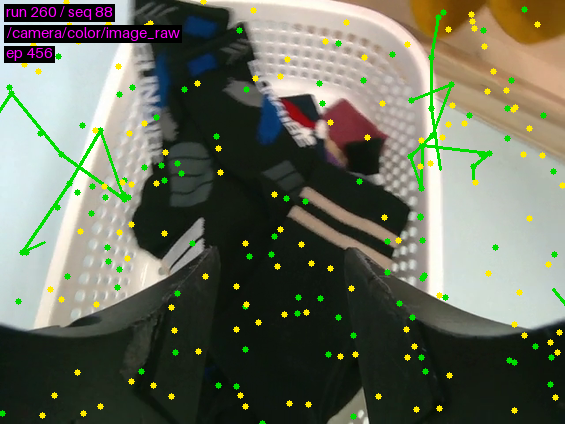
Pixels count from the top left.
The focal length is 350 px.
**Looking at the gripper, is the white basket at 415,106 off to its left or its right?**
right

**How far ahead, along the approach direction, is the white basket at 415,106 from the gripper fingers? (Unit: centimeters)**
15.2

